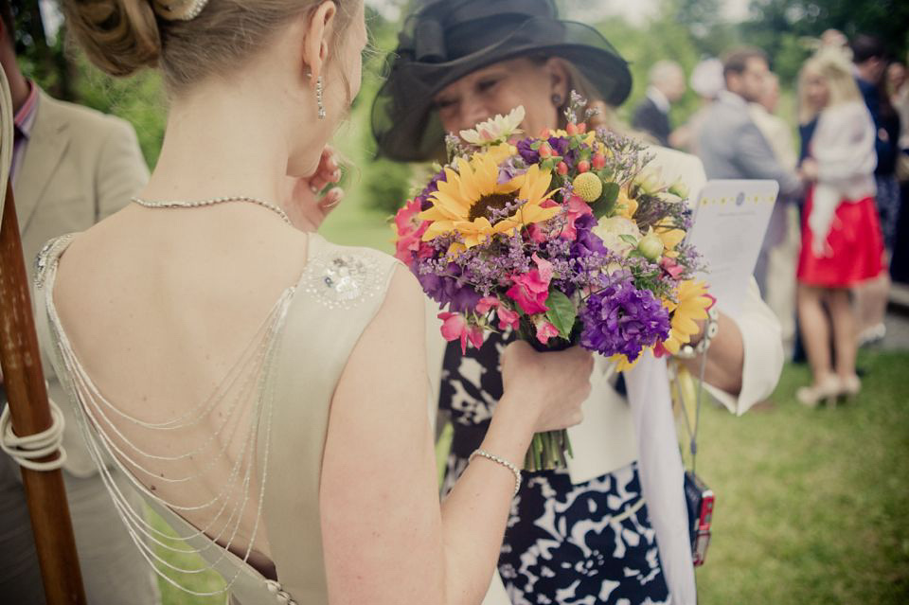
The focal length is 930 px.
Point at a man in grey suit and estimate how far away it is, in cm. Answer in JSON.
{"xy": [745, 141], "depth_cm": 418.2}
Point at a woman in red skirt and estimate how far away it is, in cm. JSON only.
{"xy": [836, 225], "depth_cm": 430.2}
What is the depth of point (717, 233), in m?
1.469
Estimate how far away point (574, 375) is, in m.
1.327
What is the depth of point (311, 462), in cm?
99.0
